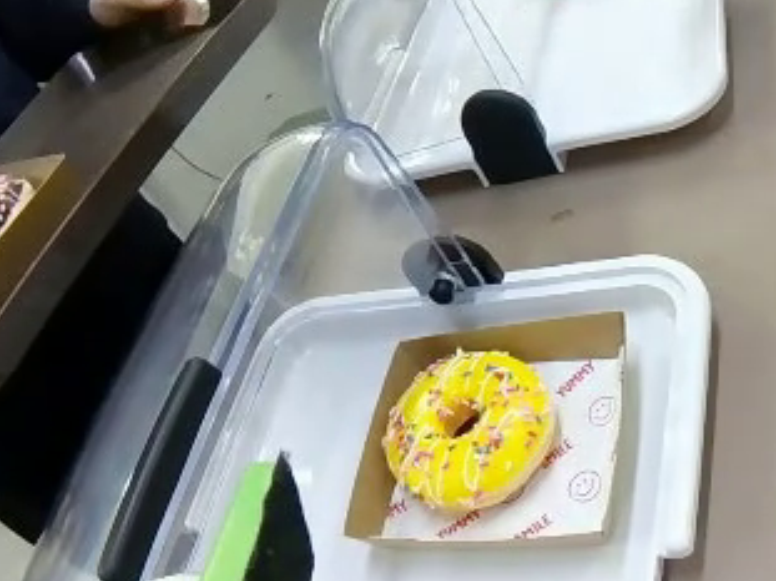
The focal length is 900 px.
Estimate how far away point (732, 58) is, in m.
0.652
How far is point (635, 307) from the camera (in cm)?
49.8
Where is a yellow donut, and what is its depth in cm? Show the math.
Location: (470, 432)
Edges: (425, 499), (517, 360)
Size in pixels = sqrt((517 - 425)**2 + (499 - 360)**2) = 167 px
Physical size ~ 9.0 cm
Depth = focal length * physical size / size in pixels = 900 * 9.0 / 167 = 48.5 cm
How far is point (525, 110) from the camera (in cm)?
60.7
